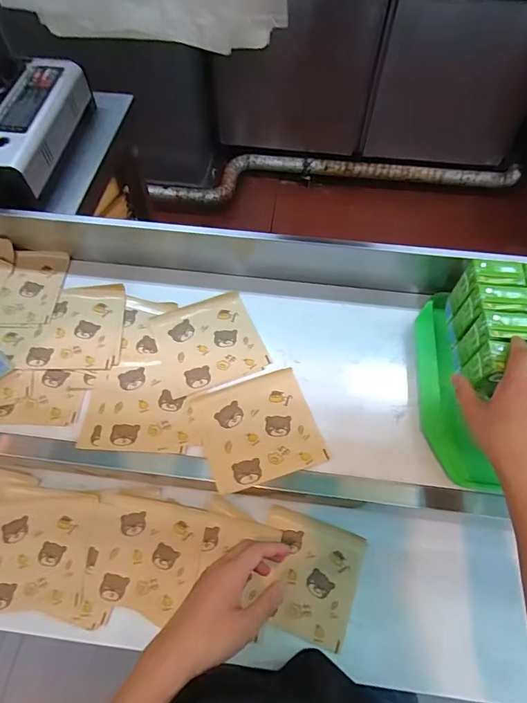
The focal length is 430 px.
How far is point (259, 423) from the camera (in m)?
0.56
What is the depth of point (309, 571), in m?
0.59
